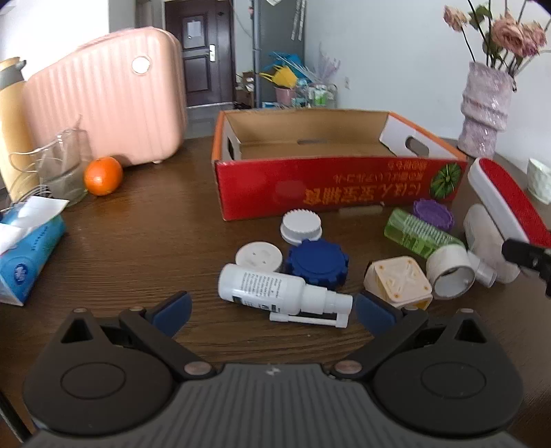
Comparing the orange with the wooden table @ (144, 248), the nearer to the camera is the wooden table.
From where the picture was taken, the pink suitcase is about 30.2 cm away.
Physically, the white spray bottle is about 9.7 cm in length.
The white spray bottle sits 17.3 cm from the camera.
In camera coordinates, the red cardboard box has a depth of 26.3 cm.
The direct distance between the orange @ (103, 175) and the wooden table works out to 16.2 cm.
